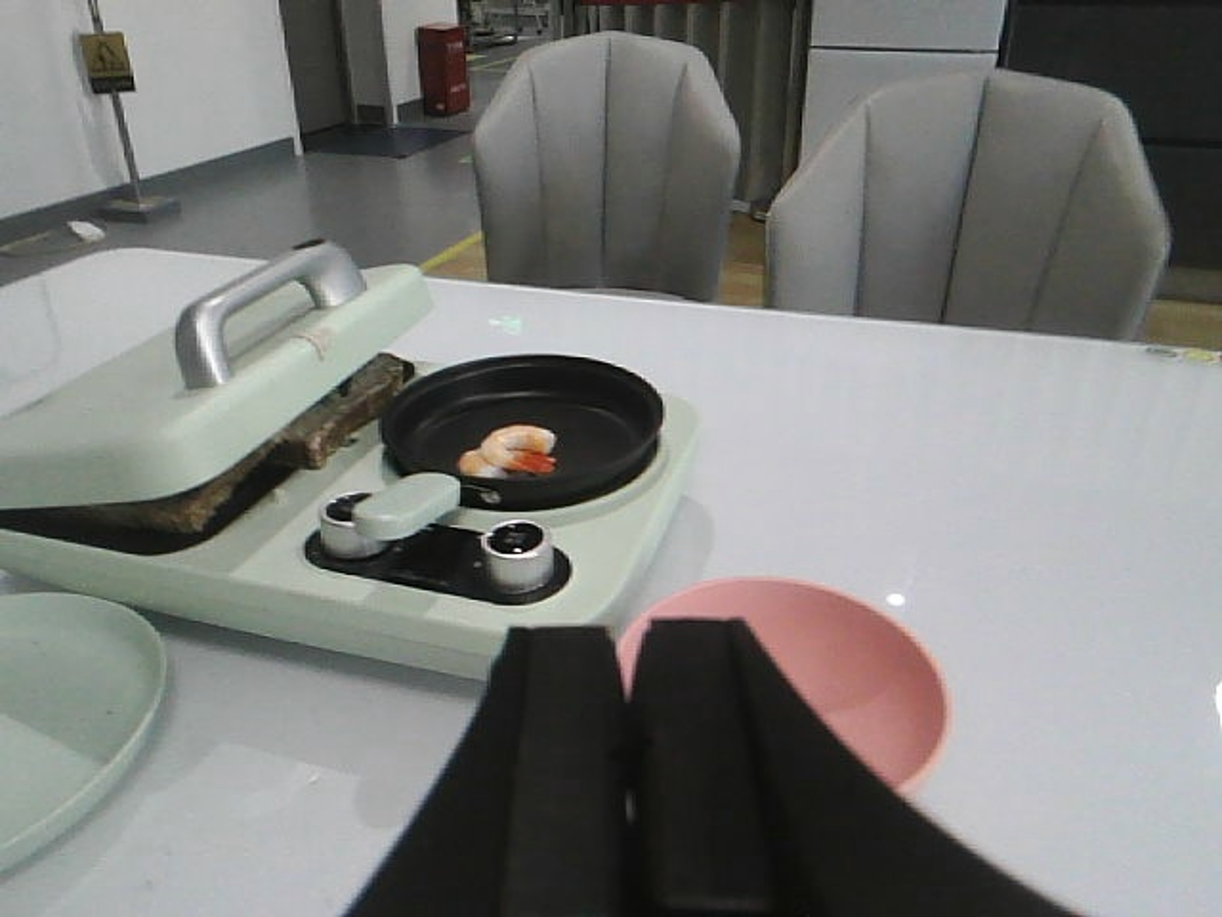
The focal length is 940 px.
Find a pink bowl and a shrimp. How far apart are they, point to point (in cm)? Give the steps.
Pink bowl: at (863, 673), depth ≈ 40.1 cm
Shrimp: at (520, 447), depth ≈ 52.4 cm
Gap in the image plane ≈ 18.4 cm
Depth gap = 52.4 - 40.1 = 12.3 cm
Total distance = √(gap in the image plane² + depth gap²) = √(18.4² + 12.3²) = 22.1 cm
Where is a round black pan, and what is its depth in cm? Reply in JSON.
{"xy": [600, 409], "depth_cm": 59.3}
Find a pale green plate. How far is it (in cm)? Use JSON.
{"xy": [83, 660], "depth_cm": 46.6}
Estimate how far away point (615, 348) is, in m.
0.833
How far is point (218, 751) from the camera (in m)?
0.419
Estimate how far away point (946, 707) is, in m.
0.366
